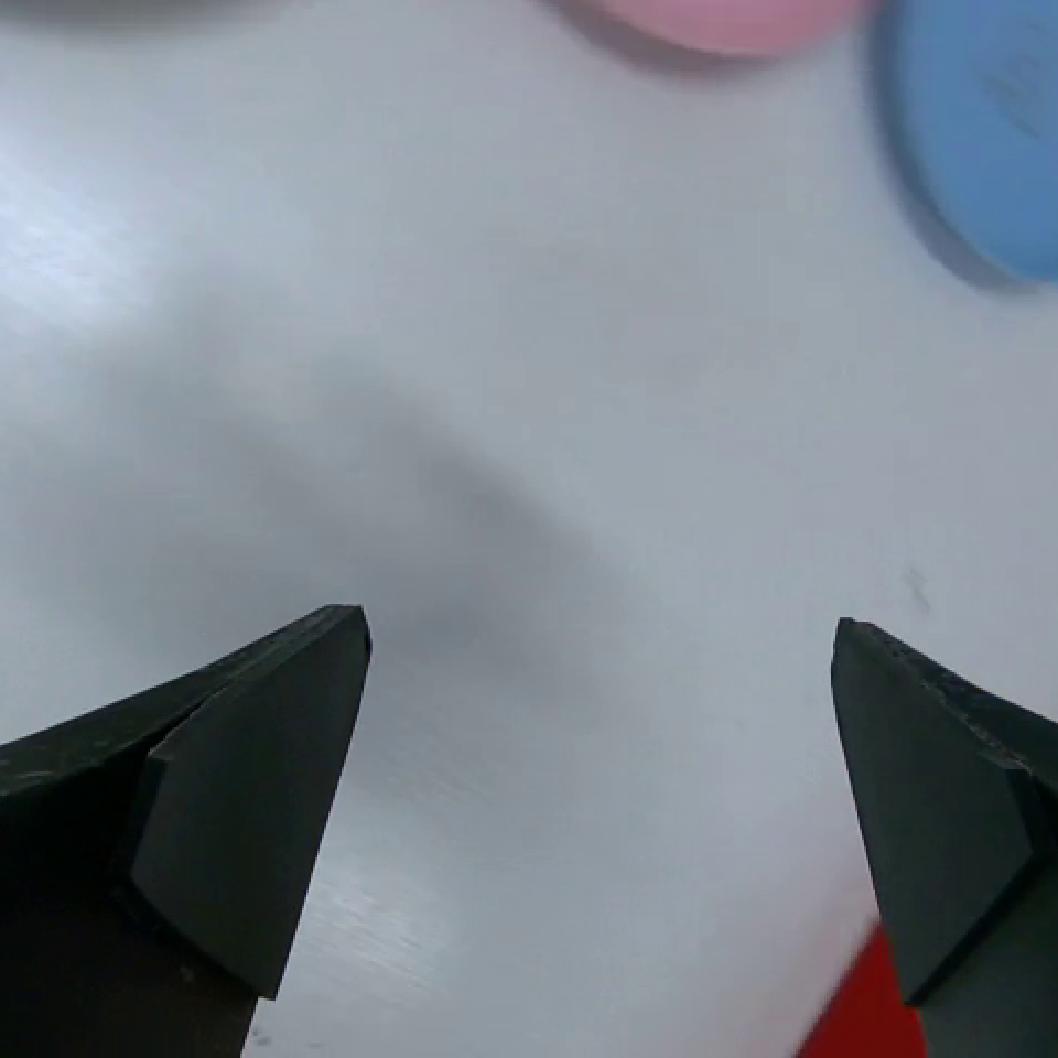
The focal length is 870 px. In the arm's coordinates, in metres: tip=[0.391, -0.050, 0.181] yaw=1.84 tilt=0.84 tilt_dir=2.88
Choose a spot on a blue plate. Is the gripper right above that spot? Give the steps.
Blue plate: at (1041, 115)
Spot straight below the gripper: (369, 505)
Offset right in the image ≈ 0.305 m
Offset up in the image ≈ 0.164 m
Image right, in the arm's axes = (cos(yaw), sin(yaw)) = (cos(1.84), sin(1.84)) = (-0.266, 0.964)
Image up, in the arm's axes = (-sin(yaw), cos(yaw)) = (-0.964, -0.266)
Move = offset right × image right + offset up × image up = 0.305 × (-0.266, 0.964) + 0.164 × (-0.964, -0.266) = (-0.239, 0.250) m
New position = tip + move = (0.391, -0.050) + (-0.239, 0.250) = (0.152, 0.200) m
Distance to move = √((-0.239)² + 0.250²) = 0.346 m
Lined up (within 0.02 m)? 0.346 ≥ 0.02, so no
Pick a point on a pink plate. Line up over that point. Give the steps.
Pink plate: at (699, 31)
Spot straight below the gripper: (369, 505)
Offset right in the image ≈ 0.114 m
Offset up in the image ≈ 0.162 m
Image right, in the arm's axes = (cos(yaw), sin(yaw)) = (cos(1.84), sin(1.84)) = (-0.266, 0.964)
Image up, in the arm's axes = (-sin(yaw), cos(yaw)) = (-0.964, -0.266)
Move = offset right × image right + offset up × image up = 0.114 × (-0.266, 0.964) + 0.162 × (-0.964, -0.266) = (-0.186, 0.067) m
New position = tip + move = (0.391, -0.050) + (-0.186, 0.067) = (0.205, 0.017) m
Distance to move = √((-0.186)² + 0.067²) = 0.198 m
Lined up already (within 0.02 m)? 0.198 ≥ 0.02, so no
